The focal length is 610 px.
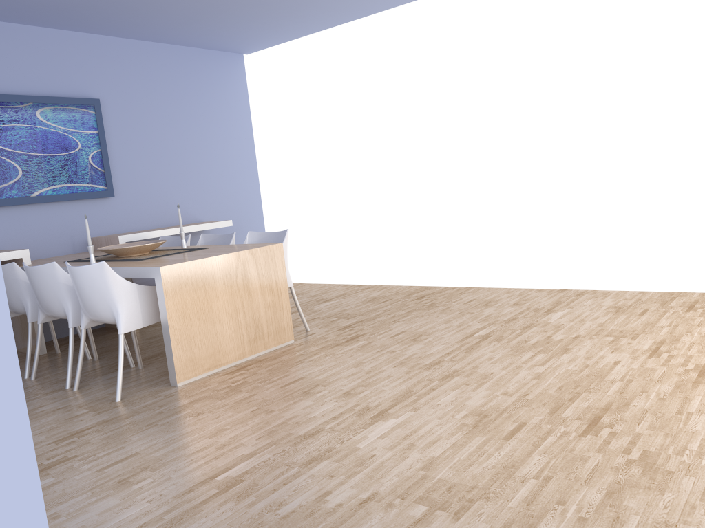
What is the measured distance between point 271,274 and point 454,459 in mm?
2206

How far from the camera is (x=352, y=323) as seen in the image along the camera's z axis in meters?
4.76

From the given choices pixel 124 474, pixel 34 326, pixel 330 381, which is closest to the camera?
pixel 124 474

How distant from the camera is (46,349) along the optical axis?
4.99 metres

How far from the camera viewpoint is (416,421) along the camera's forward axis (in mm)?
2706

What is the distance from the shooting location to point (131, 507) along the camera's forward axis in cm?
221

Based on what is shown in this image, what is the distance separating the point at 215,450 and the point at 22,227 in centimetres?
352

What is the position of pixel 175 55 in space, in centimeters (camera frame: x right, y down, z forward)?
(-184, -217, 635)

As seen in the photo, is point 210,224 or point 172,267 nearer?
point 172,267

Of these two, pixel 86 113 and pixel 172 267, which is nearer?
pixel 172 267

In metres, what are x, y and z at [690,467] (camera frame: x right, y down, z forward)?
(1.15, 0.69, 2.07)

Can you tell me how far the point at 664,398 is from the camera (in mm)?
2674

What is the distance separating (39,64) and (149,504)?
4.45 meters

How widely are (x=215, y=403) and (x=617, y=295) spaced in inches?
126

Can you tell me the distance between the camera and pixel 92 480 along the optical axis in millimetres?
2456

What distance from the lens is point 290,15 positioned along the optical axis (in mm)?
5719

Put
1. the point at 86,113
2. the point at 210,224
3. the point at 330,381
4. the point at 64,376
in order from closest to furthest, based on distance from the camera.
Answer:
the point at 330,381, the point at 64,376, the point at 86,113, the point at 210,224

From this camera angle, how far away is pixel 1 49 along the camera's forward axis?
5.02m

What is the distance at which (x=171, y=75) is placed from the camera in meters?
6.31

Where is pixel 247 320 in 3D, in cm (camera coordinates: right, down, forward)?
(-69, 37, 402)

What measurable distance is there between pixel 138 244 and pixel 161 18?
2.12 meters

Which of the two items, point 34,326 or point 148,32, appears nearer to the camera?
point 34,326

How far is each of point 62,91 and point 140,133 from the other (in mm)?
808
